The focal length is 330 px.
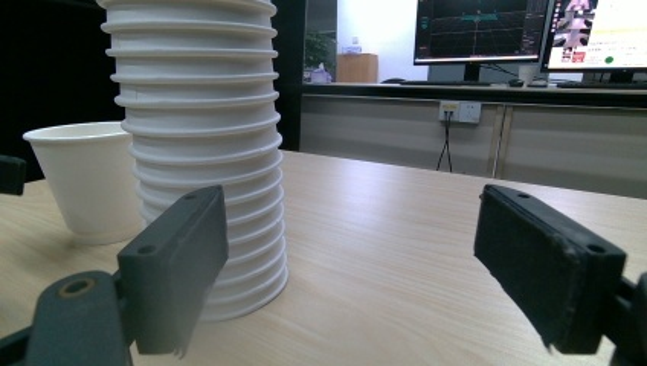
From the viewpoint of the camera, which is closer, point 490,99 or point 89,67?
point 89,67

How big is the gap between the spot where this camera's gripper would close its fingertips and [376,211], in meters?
0.236

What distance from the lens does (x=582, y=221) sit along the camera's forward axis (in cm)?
32.1

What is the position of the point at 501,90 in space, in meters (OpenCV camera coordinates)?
(0.728, -0.379, 1.339)

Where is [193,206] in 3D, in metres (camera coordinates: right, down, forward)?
(-0.034, 0.006, 0.088)

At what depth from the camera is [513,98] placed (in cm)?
132.2

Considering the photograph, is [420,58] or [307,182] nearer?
[307,182]

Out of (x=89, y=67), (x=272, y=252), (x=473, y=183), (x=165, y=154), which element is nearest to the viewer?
(x=165, y=154)

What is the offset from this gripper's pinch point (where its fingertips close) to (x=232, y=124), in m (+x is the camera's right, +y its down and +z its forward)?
(-0.053, -0.038, 0.051)

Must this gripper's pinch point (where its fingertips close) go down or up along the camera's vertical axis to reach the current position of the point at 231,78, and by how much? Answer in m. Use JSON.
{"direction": "up", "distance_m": 0.058}

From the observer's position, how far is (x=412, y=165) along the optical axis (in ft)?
5.333

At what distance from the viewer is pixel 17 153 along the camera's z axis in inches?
37.31

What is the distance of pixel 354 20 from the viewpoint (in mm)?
4155

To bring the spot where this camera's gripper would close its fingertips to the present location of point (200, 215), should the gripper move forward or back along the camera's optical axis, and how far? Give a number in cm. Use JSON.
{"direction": "back", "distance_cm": 2.8}

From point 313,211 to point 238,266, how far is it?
0.164 m

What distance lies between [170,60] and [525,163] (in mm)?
1525

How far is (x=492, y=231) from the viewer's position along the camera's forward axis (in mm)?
91

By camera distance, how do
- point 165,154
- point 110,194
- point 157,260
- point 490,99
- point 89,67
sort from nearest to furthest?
point 157,260 < point 165,154 < point 110,194 < point 89,67 < point 490,99

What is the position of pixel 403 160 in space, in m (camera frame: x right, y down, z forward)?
(0.404, -0.114, 1.643)

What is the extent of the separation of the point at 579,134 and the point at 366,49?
3297 mm

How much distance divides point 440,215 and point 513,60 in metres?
1.554

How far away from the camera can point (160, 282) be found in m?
0.067

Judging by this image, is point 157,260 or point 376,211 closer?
point 157,260

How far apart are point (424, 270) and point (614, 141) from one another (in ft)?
4.593

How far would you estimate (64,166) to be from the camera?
0.244 m

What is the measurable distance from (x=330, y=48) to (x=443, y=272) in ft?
15.491

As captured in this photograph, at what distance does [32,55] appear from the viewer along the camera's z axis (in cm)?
96.1
